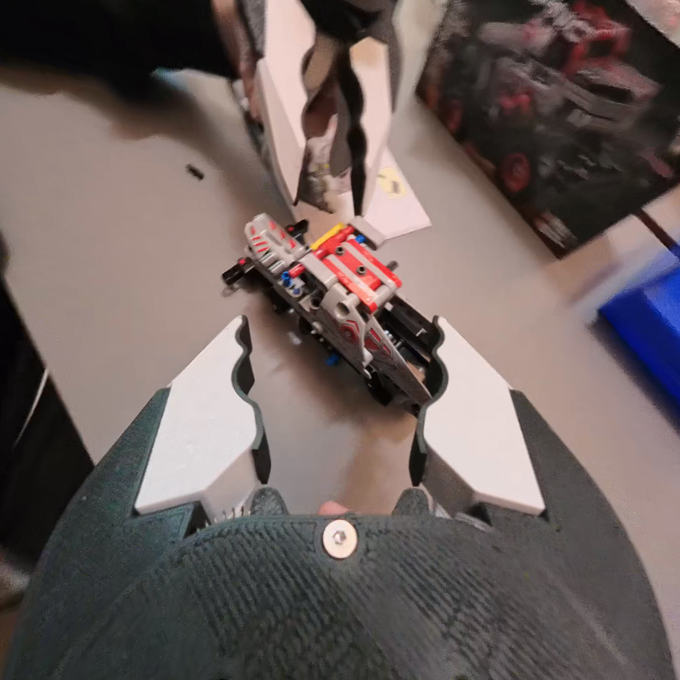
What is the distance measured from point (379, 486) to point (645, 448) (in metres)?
0.247

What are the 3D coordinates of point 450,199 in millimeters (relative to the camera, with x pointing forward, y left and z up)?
(301, -117, 149)

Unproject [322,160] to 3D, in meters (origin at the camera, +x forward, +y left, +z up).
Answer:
(0.280, 0.017, 0.176)

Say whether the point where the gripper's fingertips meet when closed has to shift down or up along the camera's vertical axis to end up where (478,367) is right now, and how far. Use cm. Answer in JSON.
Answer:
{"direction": "down", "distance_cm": 2.4}

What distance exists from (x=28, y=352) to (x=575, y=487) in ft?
1.086

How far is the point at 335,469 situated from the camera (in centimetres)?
20.5

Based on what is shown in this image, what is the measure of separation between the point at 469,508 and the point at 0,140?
40.3 cm

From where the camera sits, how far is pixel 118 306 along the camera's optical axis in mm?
212

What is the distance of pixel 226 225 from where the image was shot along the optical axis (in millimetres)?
247

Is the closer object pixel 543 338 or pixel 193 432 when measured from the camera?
pixel 193 432

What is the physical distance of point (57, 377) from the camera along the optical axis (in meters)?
0.191

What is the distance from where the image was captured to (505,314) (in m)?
0.270

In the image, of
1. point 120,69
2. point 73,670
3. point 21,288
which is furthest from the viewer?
point 120,69

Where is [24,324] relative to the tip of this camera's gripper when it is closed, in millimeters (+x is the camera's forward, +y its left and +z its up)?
(61, 236, -3)

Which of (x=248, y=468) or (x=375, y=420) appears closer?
(x=248, y=468)

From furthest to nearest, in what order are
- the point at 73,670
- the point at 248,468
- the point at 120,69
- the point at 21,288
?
1. the point at 120,69
2. the point at 21,288
3. the point at 248,468
4. the point at 73,670

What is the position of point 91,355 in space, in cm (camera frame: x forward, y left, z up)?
(19.9, 17.3, -1.1)

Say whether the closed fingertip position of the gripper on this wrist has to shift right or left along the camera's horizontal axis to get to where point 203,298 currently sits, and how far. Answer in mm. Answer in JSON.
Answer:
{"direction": "left", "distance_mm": 108}

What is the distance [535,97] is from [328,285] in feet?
0.905

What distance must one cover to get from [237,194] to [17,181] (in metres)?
0.166

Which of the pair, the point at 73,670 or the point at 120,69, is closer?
the point at 73,670

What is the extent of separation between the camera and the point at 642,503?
9.30 inches

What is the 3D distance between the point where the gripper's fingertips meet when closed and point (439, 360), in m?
0.067

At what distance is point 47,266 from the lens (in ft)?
0.693

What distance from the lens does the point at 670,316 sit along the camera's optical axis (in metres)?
0.235

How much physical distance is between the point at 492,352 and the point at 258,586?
0.260 meters

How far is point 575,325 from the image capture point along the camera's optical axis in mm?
281
